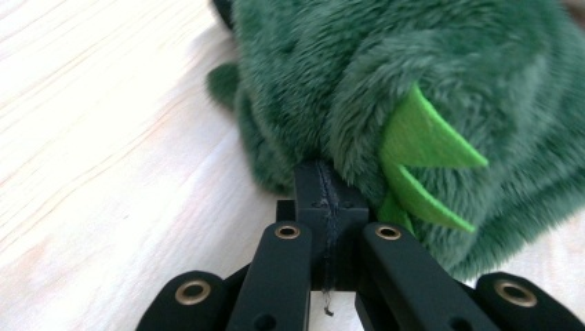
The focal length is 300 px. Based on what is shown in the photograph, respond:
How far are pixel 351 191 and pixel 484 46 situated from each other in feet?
0.18

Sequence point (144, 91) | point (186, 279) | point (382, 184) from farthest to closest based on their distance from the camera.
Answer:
1. point (144, 91)
2. point (382, 184)
3. point (186, 279)

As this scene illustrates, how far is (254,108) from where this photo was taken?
0.12 metres

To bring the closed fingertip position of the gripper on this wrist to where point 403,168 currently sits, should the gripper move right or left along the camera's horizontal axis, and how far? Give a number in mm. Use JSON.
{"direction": "right", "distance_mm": 25}

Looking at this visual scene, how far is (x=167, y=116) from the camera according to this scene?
0.458 feet

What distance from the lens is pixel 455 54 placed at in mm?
84

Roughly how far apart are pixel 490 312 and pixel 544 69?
0.235 ft

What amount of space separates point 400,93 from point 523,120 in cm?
3.7

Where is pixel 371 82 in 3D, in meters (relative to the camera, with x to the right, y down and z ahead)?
(0.023, -0.025, 0.088)

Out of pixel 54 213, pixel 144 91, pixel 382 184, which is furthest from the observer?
pixel 144 91

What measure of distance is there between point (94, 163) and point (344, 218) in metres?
0.11

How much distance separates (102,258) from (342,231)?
9.0cm

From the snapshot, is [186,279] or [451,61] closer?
[186,279]

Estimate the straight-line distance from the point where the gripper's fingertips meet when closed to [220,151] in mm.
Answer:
49

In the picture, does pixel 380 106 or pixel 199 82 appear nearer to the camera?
pixel 380 106

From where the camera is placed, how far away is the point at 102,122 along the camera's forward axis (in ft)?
0.44

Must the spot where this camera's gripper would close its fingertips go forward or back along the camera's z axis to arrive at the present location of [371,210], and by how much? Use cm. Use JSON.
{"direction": "back", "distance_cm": 2.8}

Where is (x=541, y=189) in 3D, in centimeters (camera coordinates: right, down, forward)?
(7.7, 0.7, 9.2)

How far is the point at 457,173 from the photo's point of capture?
0.288 feet

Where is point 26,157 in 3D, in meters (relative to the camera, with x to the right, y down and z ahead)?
(-0.110, -0.003, 0.123)

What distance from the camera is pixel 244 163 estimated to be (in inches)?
5.23

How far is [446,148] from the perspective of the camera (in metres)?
0.08

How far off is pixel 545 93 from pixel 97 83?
0.586 ft

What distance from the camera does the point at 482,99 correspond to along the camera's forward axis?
0.08 meters

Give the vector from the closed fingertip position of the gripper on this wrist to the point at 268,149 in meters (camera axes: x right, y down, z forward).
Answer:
(-0.020, -0.014, 0.011)

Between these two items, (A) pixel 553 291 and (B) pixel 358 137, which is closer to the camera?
(B) pixel 358 137

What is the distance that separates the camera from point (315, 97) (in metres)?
0.10
